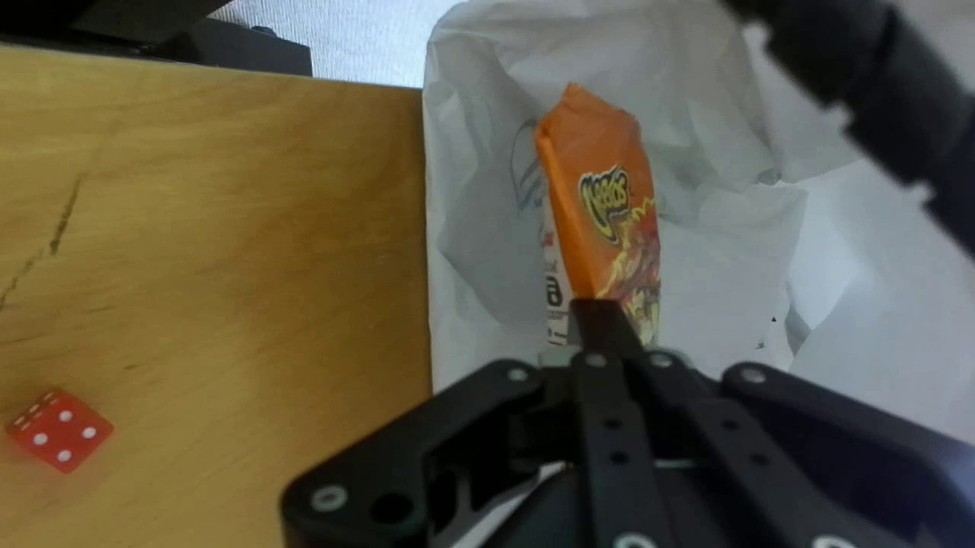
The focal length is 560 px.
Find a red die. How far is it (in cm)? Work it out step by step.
Position in the image: (59, 428)
Opposite edges: (29, 407), (90, 453)
Size in the image = sqrt((90 - 29)^2 + (453 - 407)^2) = 76 px
Physical size ≈ 1.9 cm
Depth = focal length * physical size / size in the image = 560 * 1.9 / 76 = 14.0 cm
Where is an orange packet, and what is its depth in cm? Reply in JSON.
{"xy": [600, 237], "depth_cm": 17.2}
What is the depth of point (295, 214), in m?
0.204
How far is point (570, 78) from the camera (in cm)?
24.8
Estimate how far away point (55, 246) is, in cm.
15.0
